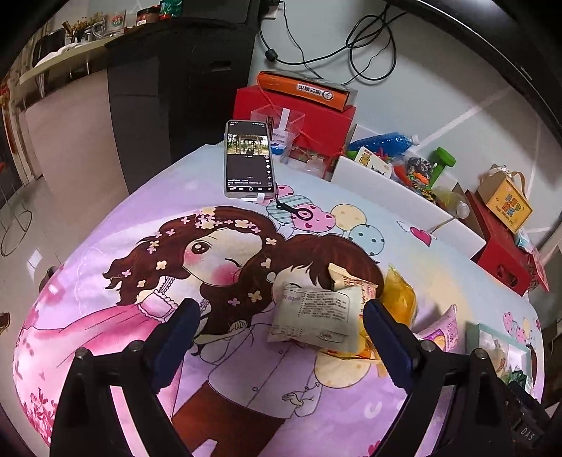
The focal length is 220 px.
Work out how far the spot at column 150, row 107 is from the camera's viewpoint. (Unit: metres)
around 0.357 metres

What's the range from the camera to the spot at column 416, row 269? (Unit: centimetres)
around 28.4 centimetres

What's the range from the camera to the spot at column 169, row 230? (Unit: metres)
around 0.240 metres

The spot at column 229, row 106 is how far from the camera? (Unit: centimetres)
around 51.1 centimetres

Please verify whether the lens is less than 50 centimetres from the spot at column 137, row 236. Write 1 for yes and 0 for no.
1

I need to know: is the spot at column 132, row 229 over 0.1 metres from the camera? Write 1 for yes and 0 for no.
1

